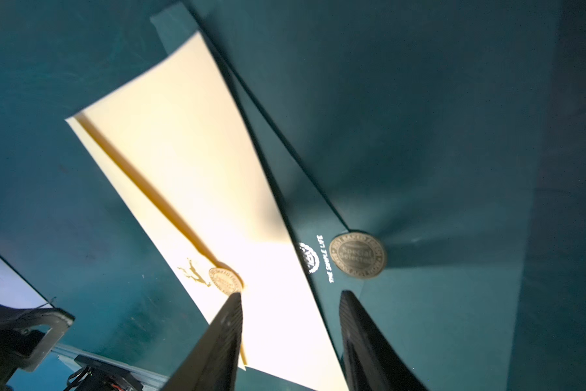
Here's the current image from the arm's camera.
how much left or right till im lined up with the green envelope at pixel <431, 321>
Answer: 68 mm right to line up with the green envelope at pixel <431, 321>.
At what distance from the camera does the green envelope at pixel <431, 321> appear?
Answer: It's about 105 mm away.
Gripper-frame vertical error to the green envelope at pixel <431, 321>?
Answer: Just 14 mm down.
